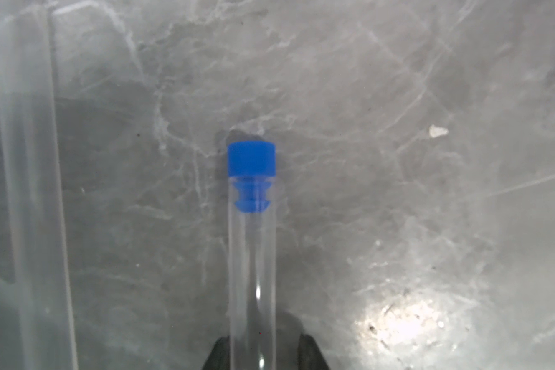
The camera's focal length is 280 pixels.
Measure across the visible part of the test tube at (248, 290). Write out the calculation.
Actual size ≈ 1.6 cm
Opposite edges: (229, 291), (275, 290)
Apparent size = √((275 - 229)² + (291 - 290)²) = 46 px
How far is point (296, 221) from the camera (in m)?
0.095
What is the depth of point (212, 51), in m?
0.097
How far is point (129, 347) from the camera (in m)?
0.098
